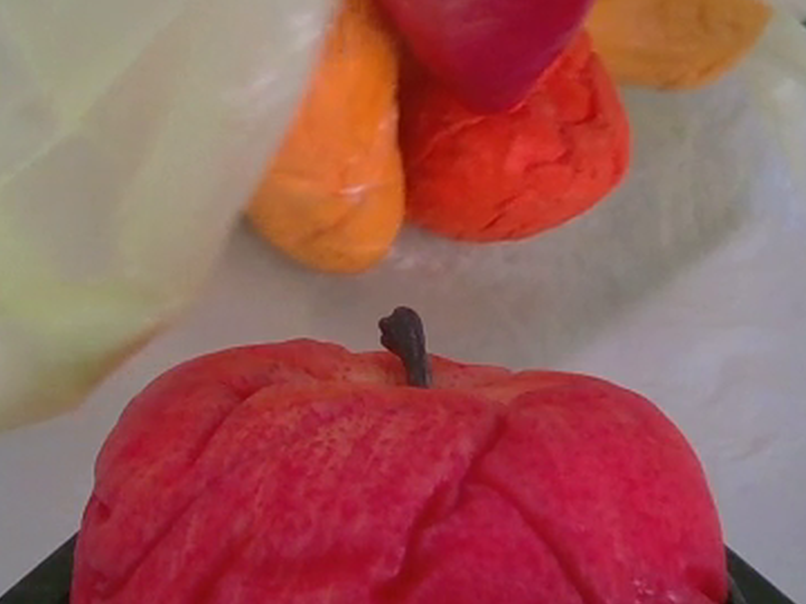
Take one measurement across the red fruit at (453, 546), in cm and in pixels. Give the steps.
Real size ≈ 5.4 cm
Endpoints: (79, 546), (722, 546)
Size in pixels = 722 − 79 = 643 px
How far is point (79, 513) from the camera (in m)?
0.178
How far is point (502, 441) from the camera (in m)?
0.074
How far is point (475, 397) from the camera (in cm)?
8.1
